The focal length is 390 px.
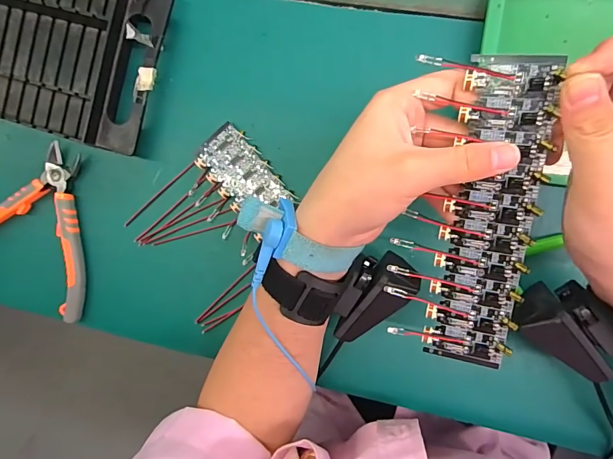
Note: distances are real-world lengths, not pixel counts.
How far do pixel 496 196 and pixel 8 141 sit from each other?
1.346ft

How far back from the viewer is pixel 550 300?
231 mm

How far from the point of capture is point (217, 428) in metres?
0.266

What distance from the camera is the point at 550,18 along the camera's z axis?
0.288 meters

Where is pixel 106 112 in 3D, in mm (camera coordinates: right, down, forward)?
(-164, -97, 325)

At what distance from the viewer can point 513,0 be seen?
28.9 cm

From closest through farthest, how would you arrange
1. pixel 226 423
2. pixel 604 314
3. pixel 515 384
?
1. pixel 604 314
2. pixel 226 423
3. pixel 515 384

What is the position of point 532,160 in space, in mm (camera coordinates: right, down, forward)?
(112, -34, 195)

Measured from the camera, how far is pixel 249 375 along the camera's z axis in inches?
10.36

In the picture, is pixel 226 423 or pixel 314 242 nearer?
pixel 314 242

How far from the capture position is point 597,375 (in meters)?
0.242

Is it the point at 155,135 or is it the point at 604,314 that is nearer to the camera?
the point at 604,314

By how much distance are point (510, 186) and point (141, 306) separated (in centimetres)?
34.9

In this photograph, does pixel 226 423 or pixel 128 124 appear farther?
pixel 128 124

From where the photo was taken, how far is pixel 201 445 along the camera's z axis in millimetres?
257

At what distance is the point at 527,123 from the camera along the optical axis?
192 mm

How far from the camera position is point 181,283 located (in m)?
0.420

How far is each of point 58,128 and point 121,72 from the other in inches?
3.19

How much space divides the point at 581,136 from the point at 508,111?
0.114ft

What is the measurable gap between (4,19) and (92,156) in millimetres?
142

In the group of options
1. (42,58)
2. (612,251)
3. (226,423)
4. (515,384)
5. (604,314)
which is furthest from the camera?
(42,58)

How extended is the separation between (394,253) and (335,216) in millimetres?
77

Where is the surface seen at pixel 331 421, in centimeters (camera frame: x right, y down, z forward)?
(2.5, 18.8, 38.7)
